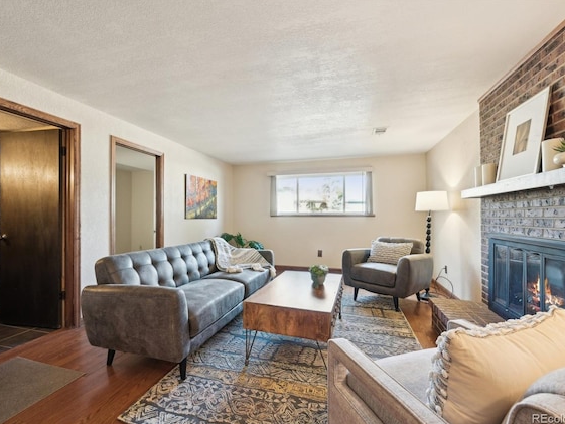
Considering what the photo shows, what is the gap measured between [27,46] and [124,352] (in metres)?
2.24

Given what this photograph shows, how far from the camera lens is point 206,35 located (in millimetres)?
1672

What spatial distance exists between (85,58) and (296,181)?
4.05 metres

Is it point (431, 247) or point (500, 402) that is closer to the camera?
point (500, 402)

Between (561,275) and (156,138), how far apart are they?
4251mm

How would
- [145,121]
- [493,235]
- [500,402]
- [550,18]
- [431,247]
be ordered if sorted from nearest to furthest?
[500,402] → [550,18] → [493,235] → [145,121] → [431,247]

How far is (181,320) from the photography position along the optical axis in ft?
5.78

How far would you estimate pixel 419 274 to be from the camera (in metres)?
3.18

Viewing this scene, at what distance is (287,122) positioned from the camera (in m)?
3.21

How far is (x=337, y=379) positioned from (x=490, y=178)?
94.2 inches

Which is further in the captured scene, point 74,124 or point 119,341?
point 74,124

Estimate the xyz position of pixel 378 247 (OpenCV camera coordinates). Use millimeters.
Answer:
(1310, 485, 3747)

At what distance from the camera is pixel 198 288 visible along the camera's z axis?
244 centimetres

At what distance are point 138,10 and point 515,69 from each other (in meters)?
2.70

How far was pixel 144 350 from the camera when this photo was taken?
1.82 m

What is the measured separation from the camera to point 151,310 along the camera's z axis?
177 centimetres

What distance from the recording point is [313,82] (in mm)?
2270

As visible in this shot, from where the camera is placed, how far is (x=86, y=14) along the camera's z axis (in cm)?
147

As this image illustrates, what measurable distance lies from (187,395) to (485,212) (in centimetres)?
304

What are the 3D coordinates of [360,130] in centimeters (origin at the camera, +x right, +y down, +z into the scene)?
(101, -107, 356)

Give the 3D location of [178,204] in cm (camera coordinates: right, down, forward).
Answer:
(-161, -11, 410)

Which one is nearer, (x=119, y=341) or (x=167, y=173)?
(x=119, y=341)

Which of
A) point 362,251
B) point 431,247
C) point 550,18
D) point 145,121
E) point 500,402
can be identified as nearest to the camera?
point 500,402
